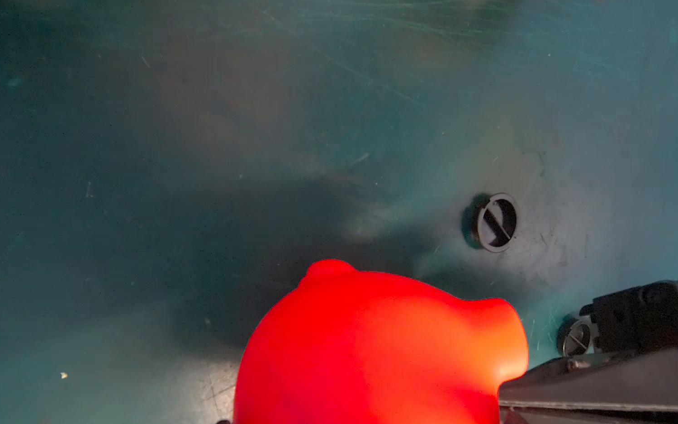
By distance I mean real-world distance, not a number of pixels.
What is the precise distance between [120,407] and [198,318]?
4.8cm

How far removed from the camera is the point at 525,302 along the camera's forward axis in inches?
8.07

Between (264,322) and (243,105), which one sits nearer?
(264,322)

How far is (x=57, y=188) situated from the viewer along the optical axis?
0.126m

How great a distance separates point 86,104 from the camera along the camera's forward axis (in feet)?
0.413

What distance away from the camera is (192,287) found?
0.142 m

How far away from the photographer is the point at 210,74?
0.136m

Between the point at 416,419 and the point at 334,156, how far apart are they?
0.112m

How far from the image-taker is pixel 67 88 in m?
0.124

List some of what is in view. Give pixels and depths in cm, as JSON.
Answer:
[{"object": "small black slotted cap", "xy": [495, 221], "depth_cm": 18.4}]

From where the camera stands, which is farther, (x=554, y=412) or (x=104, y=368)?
(x=104, y=368)

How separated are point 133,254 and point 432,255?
14.9 cm

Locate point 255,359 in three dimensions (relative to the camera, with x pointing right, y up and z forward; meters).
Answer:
(-0.026, -0.044, 0.097)

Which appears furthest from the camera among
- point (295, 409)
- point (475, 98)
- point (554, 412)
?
point (475, 98)

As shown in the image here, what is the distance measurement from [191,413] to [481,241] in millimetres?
179

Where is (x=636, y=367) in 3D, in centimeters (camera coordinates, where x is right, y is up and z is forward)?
(11.6, -5.6, 10.3)

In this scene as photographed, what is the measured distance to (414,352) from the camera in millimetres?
84

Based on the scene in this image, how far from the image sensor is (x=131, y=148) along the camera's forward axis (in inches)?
5.16
